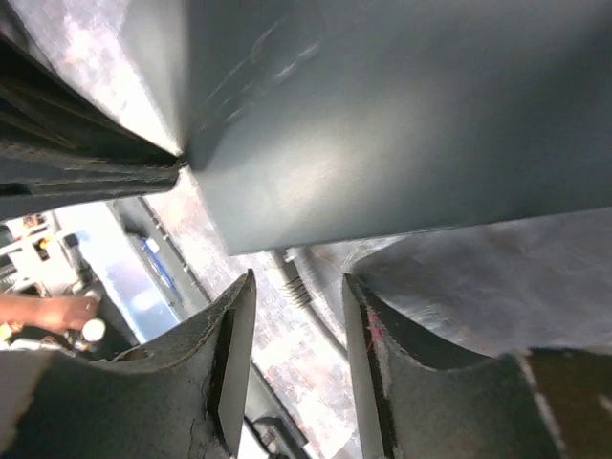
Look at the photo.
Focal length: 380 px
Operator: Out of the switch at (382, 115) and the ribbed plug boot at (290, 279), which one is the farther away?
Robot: Of the pair the switch at (382, 115) and the ribbed plug boot at (290, 279), the one farther out is the ribbed plug boot.
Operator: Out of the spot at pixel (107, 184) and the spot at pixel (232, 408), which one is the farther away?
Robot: Of the pair the spot at pixel (107, 184) and the spot at pixel (232, 408), the one farther out is the spot at pixel (107, 184).
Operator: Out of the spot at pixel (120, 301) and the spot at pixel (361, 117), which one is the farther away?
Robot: Of the pair the spot at pixel (120, 301) and the spot at pixel (361, 117), the one farther out is the spot at pixel (120, 301).
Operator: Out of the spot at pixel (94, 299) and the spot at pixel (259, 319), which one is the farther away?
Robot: Of the pair the spot at pixel (94, 299) and the spot at pixel (259, 319), the one farther out is the spot at pixel (94, 299).
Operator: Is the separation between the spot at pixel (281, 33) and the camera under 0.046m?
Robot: No.
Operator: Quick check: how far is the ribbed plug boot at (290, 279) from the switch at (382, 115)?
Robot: The actual distance between the ribbed plug boot at (290, 279) and the switch at (382, 115) is close to 0.100m.
